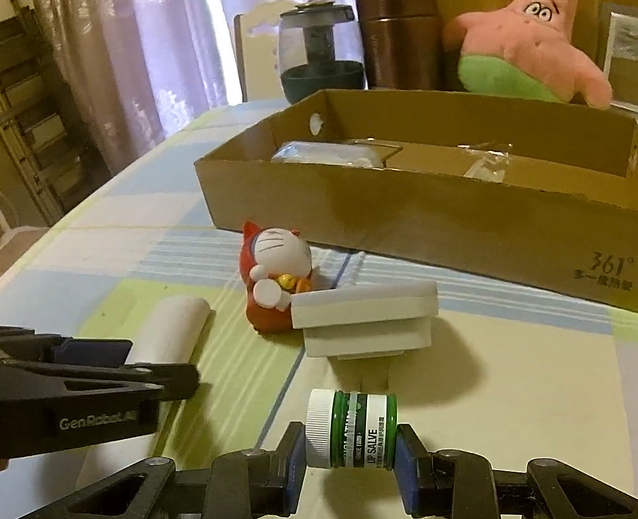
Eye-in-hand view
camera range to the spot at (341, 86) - 58 cm
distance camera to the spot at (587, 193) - 33 cm
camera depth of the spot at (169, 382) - 19 cm
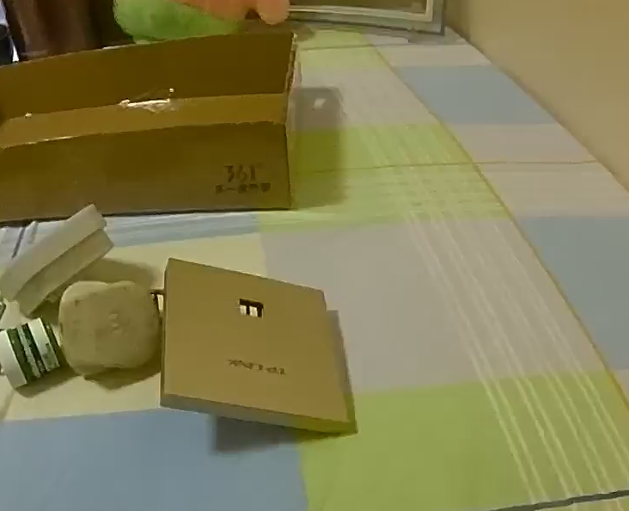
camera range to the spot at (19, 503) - 25 cm
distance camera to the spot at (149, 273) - 39 cm
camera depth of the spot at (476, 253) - 40 cm
